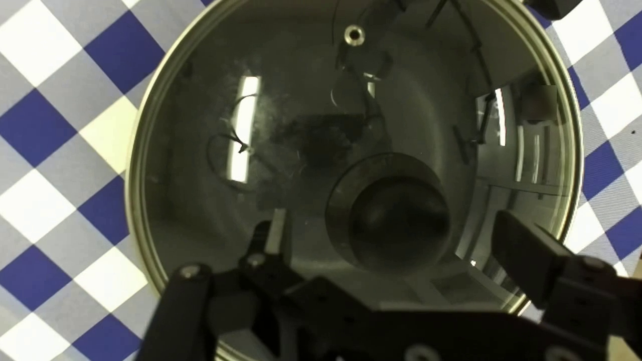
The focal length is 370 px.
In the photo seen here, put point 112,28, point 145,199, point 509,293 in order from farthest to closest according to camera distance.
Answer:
1. point 112,28
2. point 509,293
3. point 145,199

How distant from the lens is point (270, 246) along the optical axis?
0.411 ft

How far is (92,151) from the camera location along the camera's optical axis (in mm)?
283

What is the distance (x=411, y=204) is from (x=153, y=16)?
0.769 ft

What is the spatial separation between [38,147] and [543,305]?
33.4cm

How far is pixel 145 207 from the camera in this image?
0.188 meters

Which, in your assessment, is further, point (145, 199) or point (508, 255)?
point (145, 199)

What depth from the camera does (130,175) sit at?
0.587 ft

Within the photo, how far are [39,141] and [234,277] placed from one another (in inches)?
10.01

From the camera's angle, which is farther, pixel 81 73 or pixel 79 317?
pixel 79 317

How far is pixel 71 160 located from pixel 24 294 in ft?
0.402

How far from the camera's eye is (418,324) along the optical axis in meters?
0.089

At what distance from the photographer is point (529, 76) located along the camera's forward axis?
0.205 m

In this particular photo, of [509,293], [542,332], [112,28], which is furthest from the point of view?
[112,28]

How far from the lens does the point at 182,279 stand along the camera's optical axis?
10.3 centimetres

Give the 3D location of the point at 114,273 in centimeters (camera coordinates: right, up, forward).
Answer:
(-17.4, -7.6, 30.8)

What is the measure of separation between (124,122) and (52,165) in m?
0.064

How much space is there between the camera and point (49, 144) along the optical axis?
0.279 meters

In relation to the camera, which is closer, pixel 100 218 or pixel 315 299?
pixel 315 299

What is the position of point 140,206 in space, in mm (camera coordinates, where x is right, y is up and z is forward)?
(-92, -12, 186)

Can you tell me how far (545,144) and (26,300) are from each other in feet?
1.322

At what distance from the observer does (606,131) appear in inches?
13.21

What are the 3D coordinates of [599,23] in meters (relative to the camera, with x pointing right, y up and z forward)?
(0.233, 0.134, 0.310)
